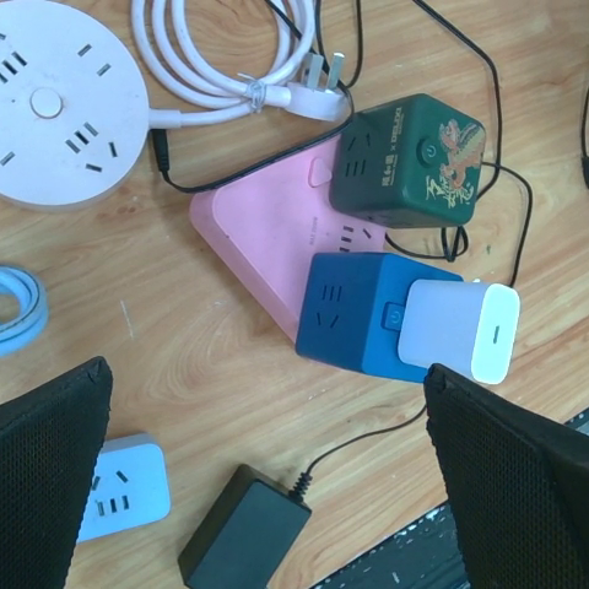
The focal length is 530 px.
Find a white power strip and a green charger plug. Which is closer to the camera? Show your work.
White power strip: pixel (129, 497), depth ≈ 28.2 cm
Green charger plug: pixel (411, 147), depth ≈ 25.2 cm
Comparison: 25.2 < 28.2
Closer: green charger plug
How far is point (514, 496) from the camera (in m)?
0.090
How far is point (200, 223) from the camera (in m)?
0.282
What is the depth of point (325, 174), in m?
0.295
